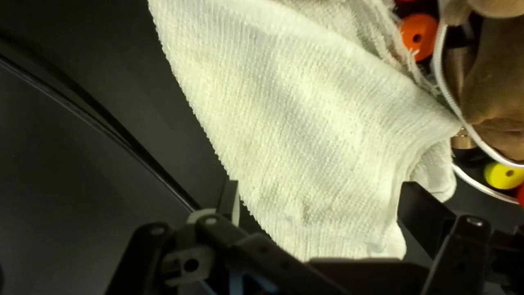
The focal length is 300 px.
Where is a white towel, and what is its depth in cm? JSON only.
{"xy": [295, 72], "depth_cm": 23.3}
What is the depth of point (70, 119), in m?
0.283
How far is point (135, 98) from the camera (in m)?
0.279
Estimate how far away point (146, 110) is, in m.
0.283
